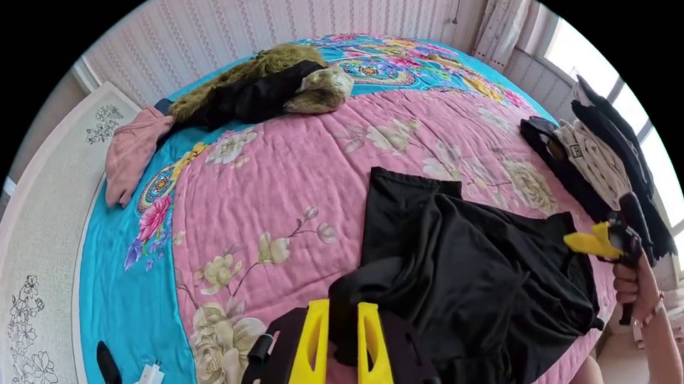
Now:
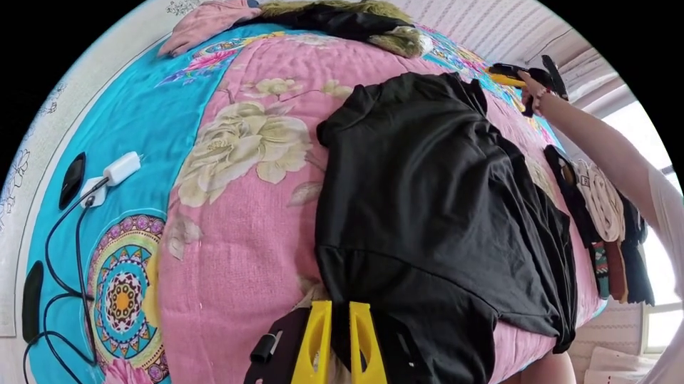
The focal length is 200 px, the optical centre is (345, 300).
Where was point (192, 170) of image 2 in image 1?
out of view
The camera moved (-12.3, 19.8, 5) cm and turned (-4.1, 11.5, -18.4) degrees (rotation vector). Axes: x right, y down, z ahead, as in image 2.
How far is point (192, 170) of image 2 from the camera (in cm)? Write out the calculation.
Same point in image 1: out of view, so can't triangulate
Depth by eye ≈ 15.6 cm
